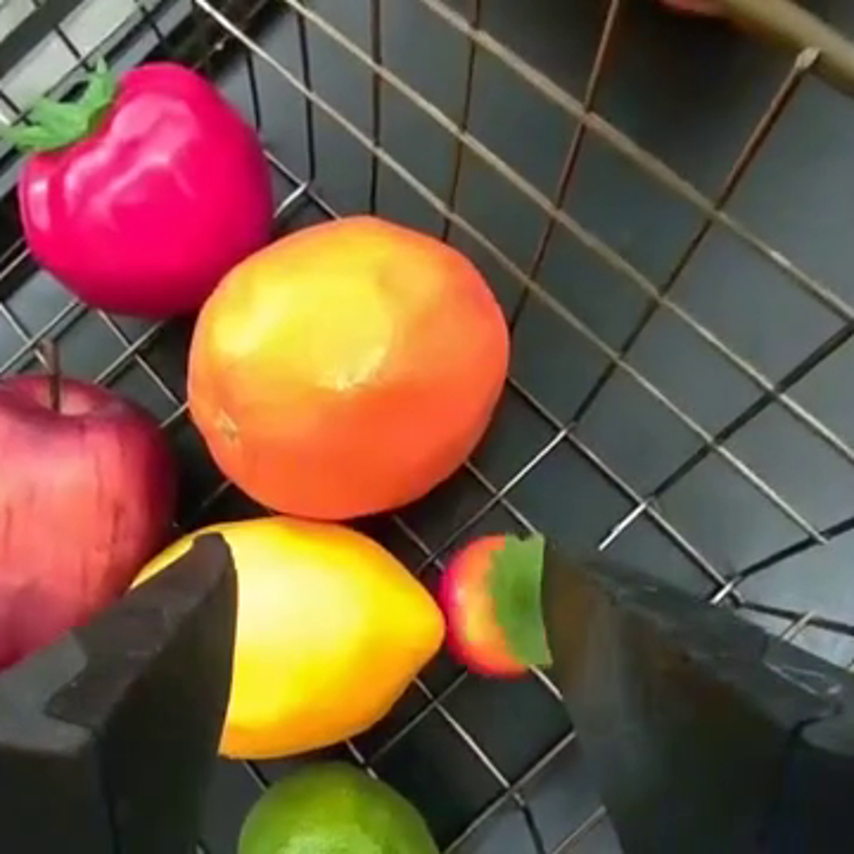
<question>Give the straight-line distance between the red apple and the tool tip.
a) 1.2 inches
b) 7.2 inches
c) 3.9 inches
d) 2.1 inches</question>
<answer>c</answer>
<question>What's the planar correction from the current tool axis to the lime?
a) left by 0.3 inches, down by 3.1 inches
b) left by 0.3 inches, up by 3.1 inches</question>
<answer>a</answer>
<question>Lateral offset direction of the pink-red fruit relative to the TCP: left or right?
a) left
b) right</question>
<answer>a</answer>
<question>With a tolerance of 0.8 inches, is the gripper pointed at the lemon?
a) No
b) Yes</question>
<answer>a</answer>
